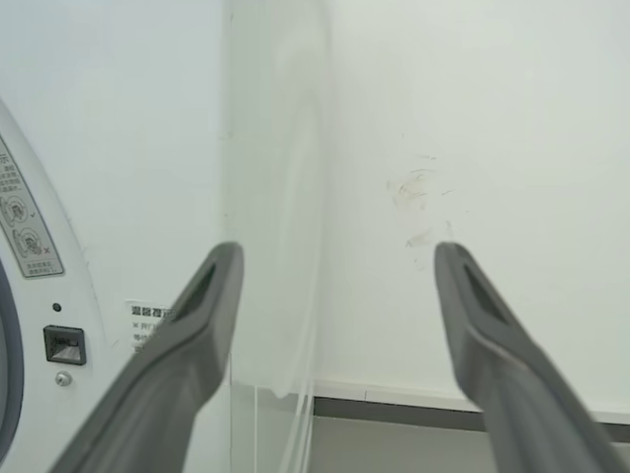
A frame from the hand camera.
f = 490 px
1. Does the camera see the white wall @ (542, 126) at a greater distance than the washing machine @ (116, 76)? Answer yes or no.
Yes.
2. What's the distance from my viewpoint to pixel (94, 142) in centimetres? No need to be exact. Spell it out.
Twenty-two centimetres.
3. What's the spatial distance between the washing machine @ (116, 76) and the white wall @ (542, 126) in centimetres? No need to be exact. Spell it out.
Seventy-five centimetres.
